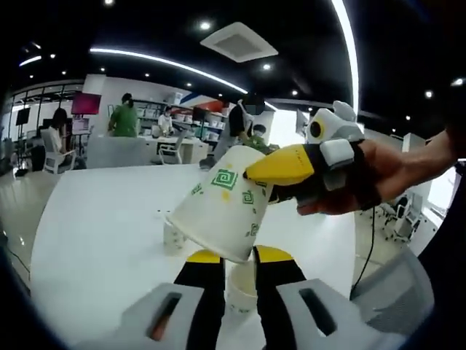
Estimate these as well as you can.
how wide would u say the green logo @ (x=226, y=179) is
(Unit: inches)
The physical width of the green logo @ (x=226, y=179) comes out to 0.6 inches.
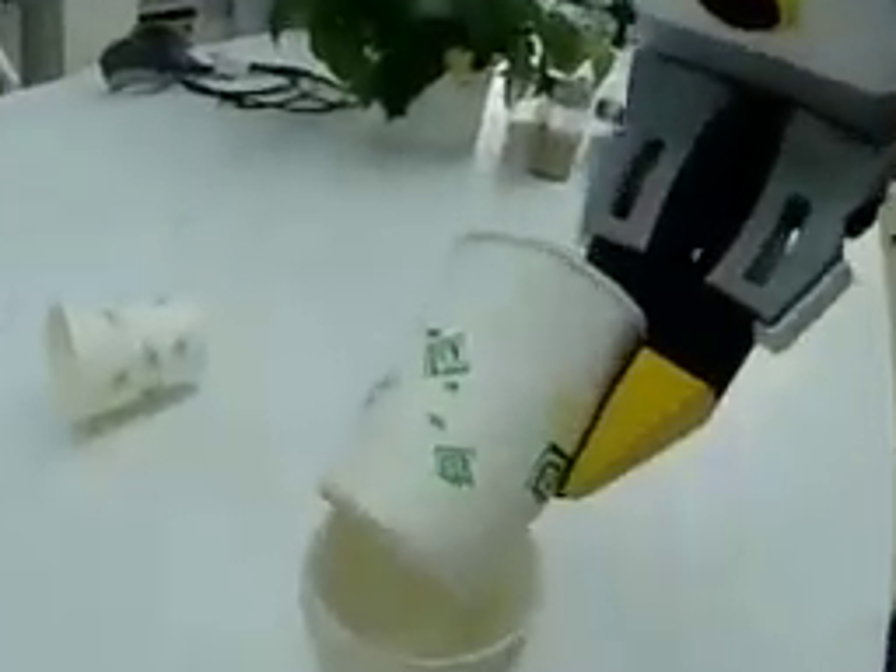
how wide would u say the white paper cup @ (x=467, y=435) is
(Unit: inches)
The physical width of the white paper cup @ (x=467, y=435) comes out to 1.9 inches.
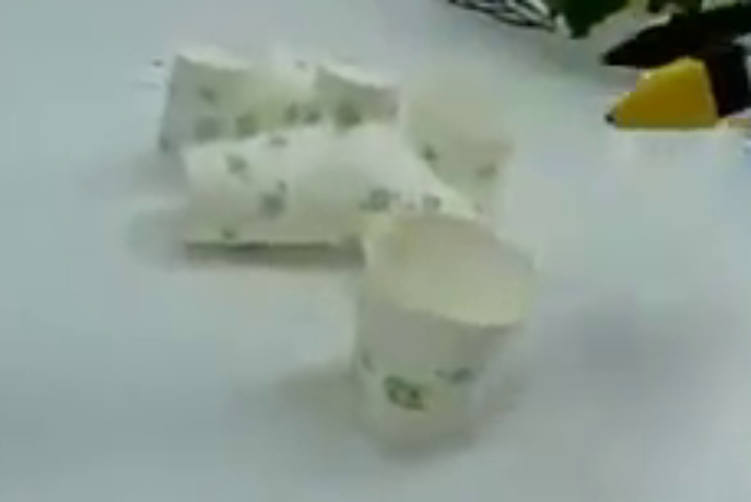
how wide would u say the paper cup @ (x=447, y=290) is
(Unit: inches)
The physical width of the paper cup @ (x=447, y=290) comes out to 2.3 inches.
